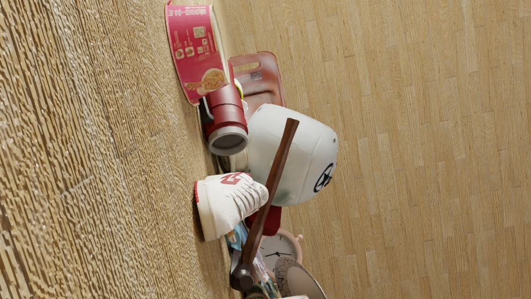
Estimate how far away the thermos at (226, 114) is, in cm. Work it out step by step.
Opposite edges: (228, 62), (245, 147)
Physical size across the line of sight ≈ 17.3 cm
Apparent size = √((245 - 228)² + (147 - 62)²) = 87 px
Focal length ≈ 480 px
Depth = focal length · physical size / apparent size = 480 · 17.3 / 87 = 95.4 cm
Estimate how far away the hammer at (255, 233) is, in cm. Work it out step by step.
Opposite edges: (288, 118), (240, 291)
Physical size across the line of sight ≈ 32.6 cm
Apparent size = √((288 - 240)² + (291 - 118)²) = 180 px
Depth = focal length · physical size / apparent size = 480 · 32.6 / 180 = 86.9 cm
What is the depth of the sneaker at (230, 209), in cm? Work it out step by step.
Opposite edges: (197, 210), (268, 193)
Physical size across the line of sight ≈ 12.0 cm
Apparent size = √((268 - 197)² + (210 - 193)²) = 73 px
Depth = focal length · physical size / apparent size = 480 · 12.0 / 73 = 78.9 cm
